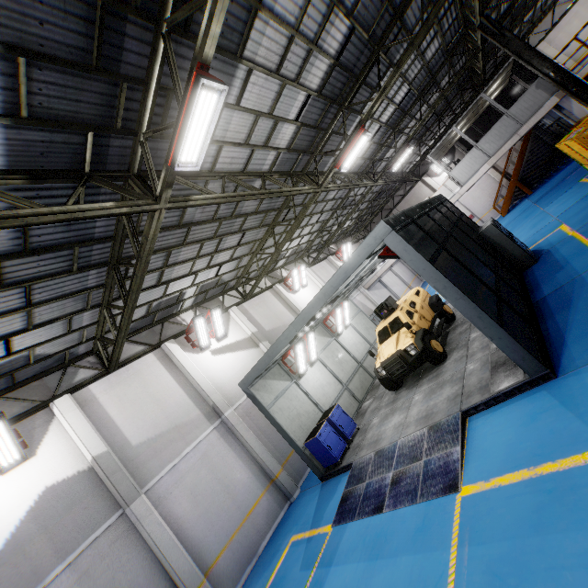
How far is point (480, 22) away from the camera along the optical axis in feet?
37.6

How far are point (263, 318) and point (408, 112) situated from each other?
13.9m

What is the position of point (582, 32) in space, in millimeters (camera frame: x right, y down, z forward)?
(21361, -19323, 21734)

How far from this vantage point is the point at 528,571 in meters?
3.49

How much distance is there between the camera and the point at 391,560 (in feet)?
17.0

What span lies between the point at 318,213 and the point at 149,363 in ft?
40.6

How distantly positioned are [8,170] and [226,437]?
10.3 metres

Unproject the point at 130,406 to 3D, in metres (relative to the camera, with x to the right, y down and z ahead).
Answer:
(-5.79, 3.99, 10.43)

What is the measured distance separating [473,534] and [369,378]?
10.5m

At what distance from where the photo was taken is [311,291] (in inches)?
819

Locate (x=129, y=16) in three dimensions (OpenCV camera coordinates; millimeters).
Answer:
(-2542, -4283, 4531)

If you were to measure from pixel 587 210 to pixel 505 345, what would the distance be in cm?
989

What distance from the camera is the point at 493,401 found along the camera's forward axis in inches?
251

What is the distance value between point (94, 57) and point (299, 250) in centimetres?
1721

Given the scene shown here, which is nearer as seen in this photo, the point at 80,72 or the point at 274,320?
the point at 80,72

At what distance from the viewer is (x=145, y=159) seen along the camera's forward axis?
6.10 m

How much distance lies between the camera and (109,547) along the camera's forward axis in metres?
8.01

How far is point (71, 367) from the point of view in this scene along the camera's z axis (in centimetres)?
1030

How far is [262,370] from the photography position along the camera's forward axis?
10086 millimetres

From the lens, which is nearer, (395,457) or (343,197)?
(395,457)

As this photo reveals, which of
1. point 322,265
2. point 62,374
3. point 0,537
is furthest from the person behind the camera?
point 322,265

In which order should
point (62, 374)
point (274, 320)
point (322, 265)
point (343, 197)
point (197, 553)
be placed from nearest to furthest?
point (197, 553) < point (62, 374) < point (274, 320) < point (343, 197) < point (322, 265)

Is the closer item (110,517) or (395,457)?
(395,457)
